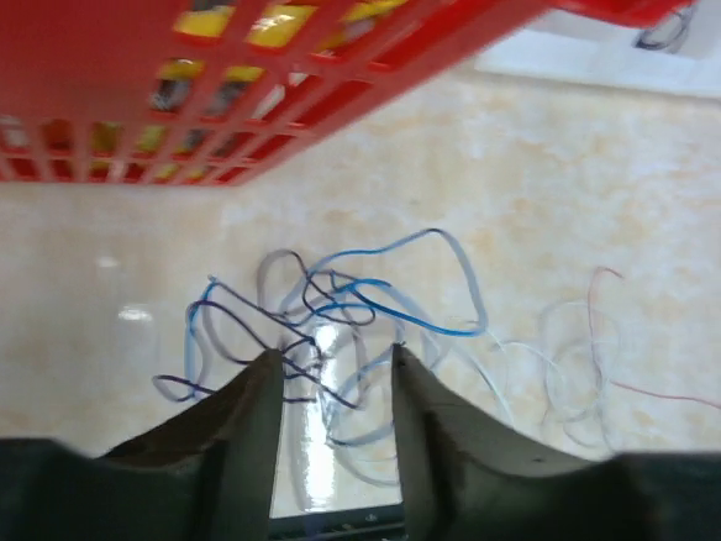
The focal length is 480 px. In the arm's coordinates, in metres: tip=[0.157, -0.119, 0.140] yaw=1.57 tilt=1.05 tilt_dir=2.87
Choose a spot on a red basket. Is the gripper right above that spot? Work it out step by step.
Red basket: pixel (36, 73)
Where the gripper would land: (239, 356)
Offset right in the picture ≈ -0.082 m
Offset up in the picture ≈ 0.068 m
Picture right, in the arm's axes = (cos(yaw), sin(yaw)) = (cos(1.57), sin(1.57)) = (0.001, 1.000)
Picture up, in the arm's axes = (-sin(yaw), cos(yaw)) = (-1.000, 0.001)
Move = offset right × picture right + offset up × picture up = -0.082 × (0.001, 1.000) + 0.068 × (-1.000, 0.001) = (-0.068, -0.082) m
Goal = tip + move = (0.157, -0.119) + (-0.068, -0.082) = (0.089, -0.201) m
Length of the move = √((-0.068)² + (-0.082)²) = 0.107 m
Lined up (within 0.02 m)? 0.107 ≥ 0.02, so no
